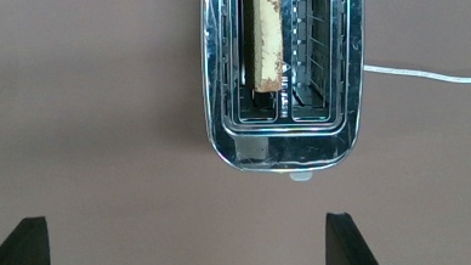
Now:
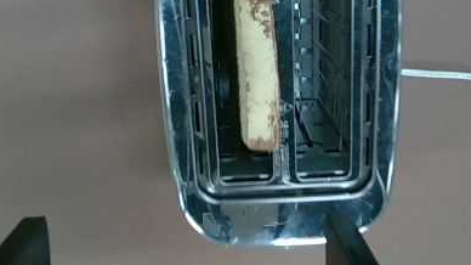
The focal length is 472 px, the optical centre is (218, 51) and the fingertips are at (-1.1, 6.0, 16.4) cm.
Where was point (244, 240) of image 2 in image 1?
[255, 164]
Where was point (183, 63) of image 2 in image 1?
[219, 34]
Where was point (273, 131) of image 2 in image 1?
[278, 74]
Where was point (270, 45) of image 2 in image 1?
[277, 17]
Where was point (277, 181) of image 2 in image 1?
[279, 121]
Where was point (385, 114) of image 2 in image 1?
[353, 74]
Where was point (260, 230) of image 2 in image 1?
[267, 156]
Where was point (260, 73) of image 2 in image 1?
[271, 34]
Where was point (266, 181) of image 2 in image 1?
[271, 121]
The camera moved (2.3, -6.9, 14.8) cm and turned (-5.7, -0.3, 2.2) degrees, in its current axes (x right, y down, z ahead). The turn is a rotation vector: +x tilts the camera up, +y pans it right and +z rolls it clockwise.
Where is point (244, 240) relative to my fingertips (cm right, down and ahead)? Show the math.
Same point in image 1: (255, 164)
Lens distortion: small
Without the rotation = (255, 164) rotated by (5.7, 0.3, -2.2) degrees = (260, 114)
Parallax in y = 114 - 240 = -126 px
Pixels from centre = 114 - 51 = 63 px
Depth = (focal length · move down - pixels from centre · move ahead) / parallax = (472 · (-6.9) - 63 · 14.8) / (-126) = (-3256.8 - 932.4) / (-126) = -4189.2 / (-126) = 33.2 cm
Right of the camera = (x - centre x) · depth / focal length = (244 - 218) · 33.2 / 472 = 1.8 cm
Down from the camera = (y - centre y) · depth / focal length = (240 - 51) · 33.2 / 472 = 13.3 cm
From the fingertips = (right, down, depth) - fingertips = (1.8, 13.3, 33.2) - (-1.1, 6.0, 16.4) = (2.9, 7.3, 16.8) cm
If I closed now, would that point be between the fingertips? no
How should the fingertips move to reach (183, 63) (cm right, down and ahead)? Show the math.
Same point in image 1: (219, 34)
Lens distortion: small
Without the rotation = (219, 34) rotated by (5.7, 0.3, -2.2) degrees = (220, -13)
Parallax in y = -13 - 63 = -76 px
Pixels from centre = -13 - 51 = -64 px
Depth = (focal length · move down - pixels from centre · move ahead) / parallax = (472 · (-6.9) - (-64) · 14.8) / (-76) = (-3256.8 - (-947.2)) / (-76) = -2309.6 / (-76) = 30.4 cm
Right of the camera = (x - centre x) · depth / focal length = (183 - 218) · 30.4 / 472 = -2.3 cm
Down from the camera = (y - centre y) · depth / focal length = (63 - 51) · 30.4 / 472 = 0.8 cm
From the fingertips = (right, down, depth) - fingertips = (-2.3, 0.8, 30.4) - (-1.1, 6.0, 16.4) = (-1.2, -5.2, 14.0) cm
If I closed now, would that point be between the fingertips? no
